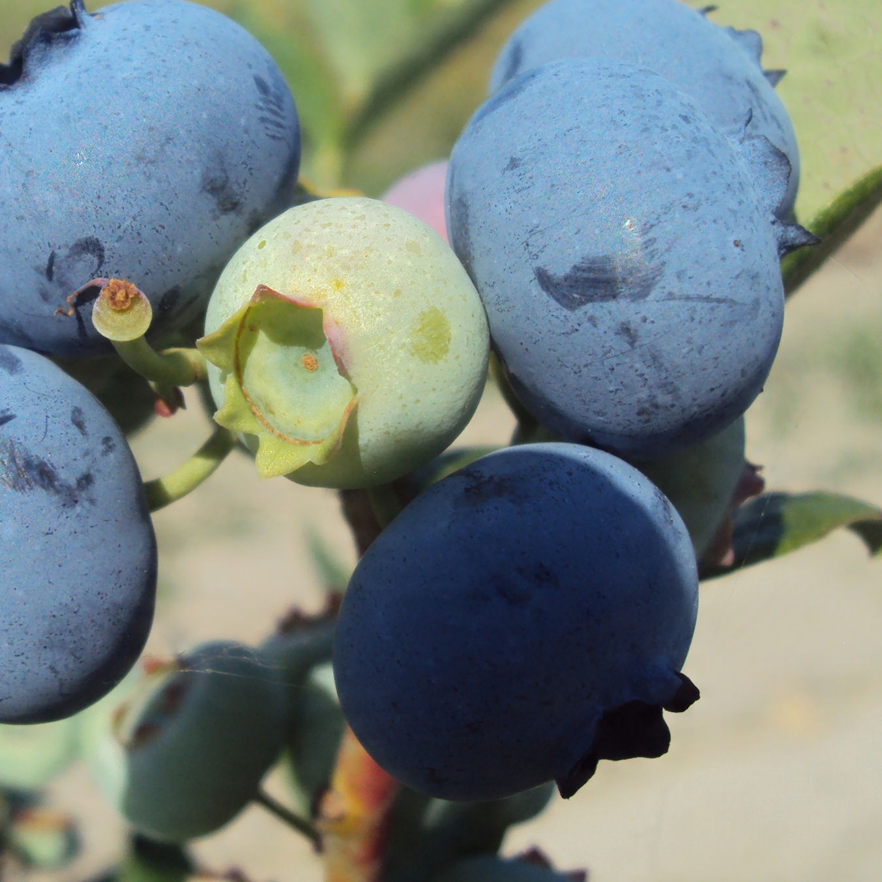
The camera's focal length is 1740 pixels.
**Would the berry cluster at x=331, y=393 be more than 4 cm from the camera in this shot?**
Yes.

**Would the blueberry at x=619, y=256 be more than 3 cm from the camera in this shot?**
Yes.

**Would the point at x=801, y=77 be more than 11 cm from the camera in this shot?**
No.

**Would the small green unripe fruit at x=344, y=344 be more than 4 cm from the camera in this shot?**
Yes.

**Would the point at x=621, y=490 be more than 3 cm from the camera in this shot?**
Yes.

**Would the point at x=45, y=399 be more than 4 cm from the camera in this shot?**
Yes.

